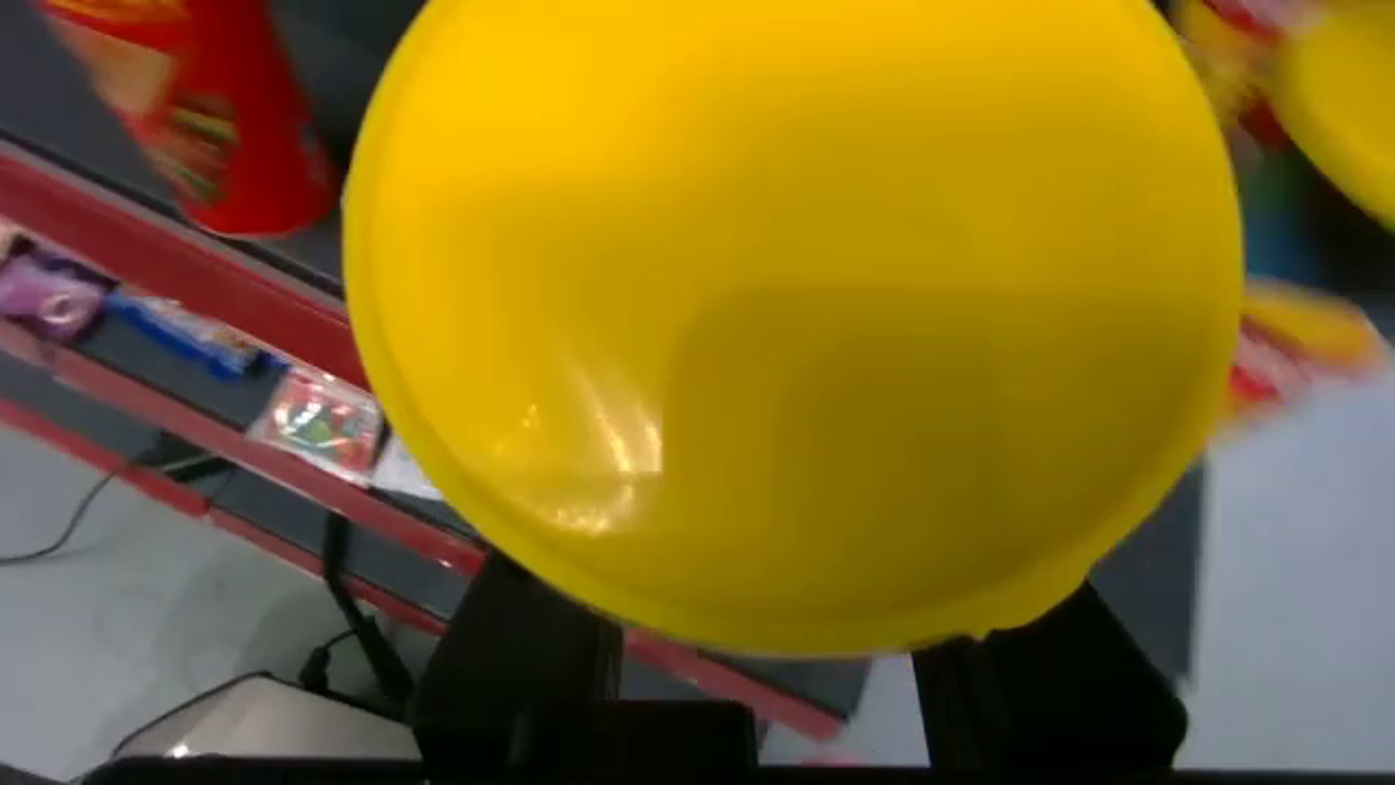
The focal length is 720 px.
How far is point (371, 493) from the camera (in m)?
0.689
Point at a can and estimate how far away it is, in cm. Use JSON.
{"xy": [186, 64], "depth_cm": 22.7}
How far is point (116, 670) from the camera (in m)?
1.046
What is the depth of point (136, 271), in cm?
32.3
